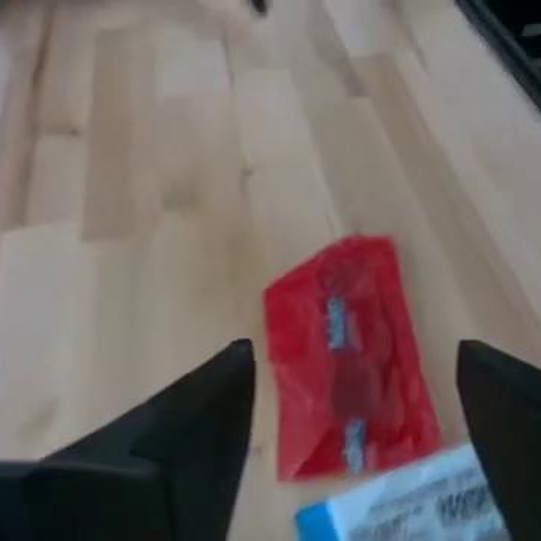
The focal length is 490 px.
After going 1 inch forward, am I still short of the red candy packet at (x=358, y=420)?

Yes

Teleop check: in the wrist view, should I jog up or down to line up with the red candy packet at (x=358, y=420), and how far, in inches?

Move 2.4 inches down.

